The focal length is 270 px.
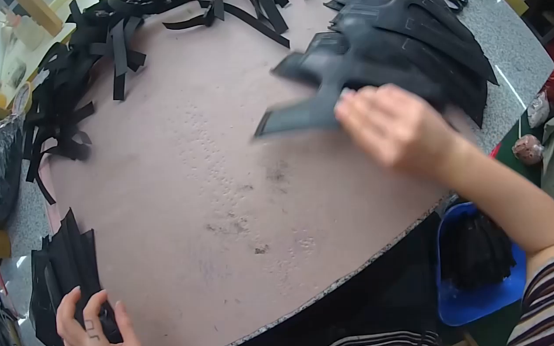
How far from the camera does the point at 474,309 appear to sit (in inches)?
30.50

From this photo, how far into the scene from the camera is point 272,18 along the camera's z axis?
0.36 m

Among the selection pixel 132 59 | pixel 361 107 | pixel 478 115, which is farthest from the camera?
pixel 132 59

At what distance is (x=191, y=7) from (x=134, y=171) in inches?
11.15

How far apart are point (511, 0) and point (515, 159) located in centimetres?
87.7

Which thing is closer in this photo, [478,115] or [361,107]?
[361,107]

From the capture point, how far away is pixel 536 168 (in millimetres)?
904

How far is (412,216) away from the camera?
31.7 cm

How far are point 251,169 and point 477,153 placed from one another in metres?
0.27

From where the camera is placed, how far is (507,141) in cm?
97.4

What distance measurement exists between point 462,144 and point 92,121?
532mm

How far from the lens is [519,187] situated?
21.8 centimetres

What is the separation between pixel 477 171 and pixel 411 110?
0.11 metres

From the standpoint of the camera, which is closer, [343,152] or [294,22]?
[343,152]

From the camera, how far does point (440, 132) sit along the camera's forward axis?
22.9 centimetres

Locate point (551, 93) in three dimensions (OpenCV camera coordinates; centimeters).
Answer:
(150.6, -41.0, 83.8)

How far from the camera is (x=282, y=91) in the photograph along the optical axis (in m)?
0.35

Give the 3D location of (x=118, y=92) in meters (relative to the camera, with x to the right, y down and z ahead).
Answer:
(-0.255, -0.120, 0.360)

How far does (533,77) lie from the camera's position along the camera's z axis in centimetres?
32.2

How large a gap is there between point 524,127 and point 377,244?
4.657 ft

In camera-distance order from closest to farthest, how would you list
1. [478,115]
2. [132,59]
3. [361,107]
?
[361,107] < [478,115] < [132,59]

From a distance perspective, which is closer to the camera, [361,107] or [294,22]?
[361,107]

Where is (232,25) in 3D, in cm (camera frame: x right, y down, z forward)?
(-7.8, -23.4, 38.2)
